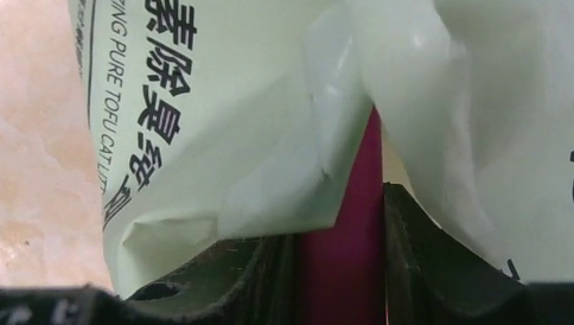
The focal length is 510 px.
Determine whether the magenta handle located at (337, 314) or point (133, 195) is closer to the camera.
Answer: The magenta handle located at (337, 314), I think.
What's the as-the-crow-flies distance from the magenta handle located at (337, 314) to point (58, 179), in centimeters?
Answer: Looks like 22.3 centimeters.
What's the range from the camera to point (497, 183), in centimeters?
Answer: About 11.9 centimeters from the camera.
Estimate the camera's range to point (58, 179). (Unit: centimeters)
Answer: It's about 29.3 centimeters away.
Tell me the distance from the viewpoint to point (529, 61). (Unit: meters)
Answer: I'd say 0.114 meters.
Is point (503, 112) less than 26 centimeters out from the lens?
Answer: yes
